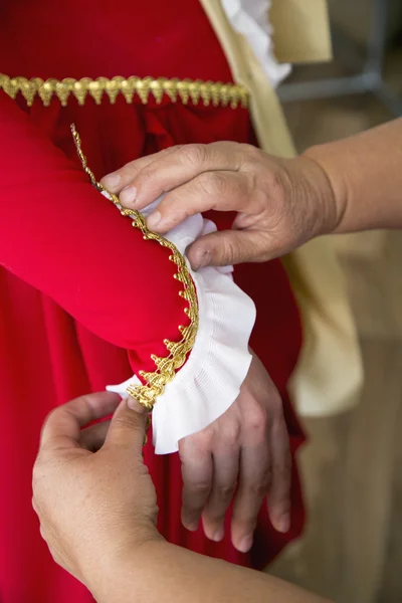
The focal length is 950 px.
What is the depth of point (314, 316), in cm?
80.6
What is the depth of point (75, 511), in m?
0.588
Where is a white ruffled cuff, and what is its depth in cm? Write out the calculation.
Pixel: (207, 352)
Edges: (175, 450), (215, 227)
Span in pixels = √((215 - 175)² + (450 - 227)²) = 227 px
True span ≈ 15.5 cm
Depth = focal length × true span / span in pixels = 950 × 15.5 / 227 = 64.9 cm
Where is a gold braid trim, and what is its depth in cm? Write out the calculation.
Pixel: (188, 293)
Edges: (73, 127), (174, 376)
Span in pixels = √((174 - 73)² + (376 - 127)²) = 269 px
True span ≈ 18.0 cm
Depth = focal length × true span / span in pixels = 950 × 18.0 / 269 = 63.6 cm
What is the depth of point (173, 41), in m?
0.720
